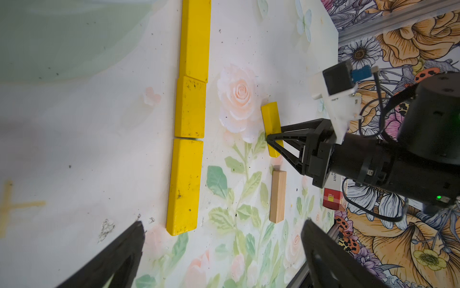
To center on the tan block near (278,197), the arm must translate right.
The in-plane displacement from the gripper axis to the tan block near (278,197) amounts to 96 mm right and 131 mm down.
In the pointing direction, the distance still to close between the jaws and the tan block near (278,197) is 154 mm.
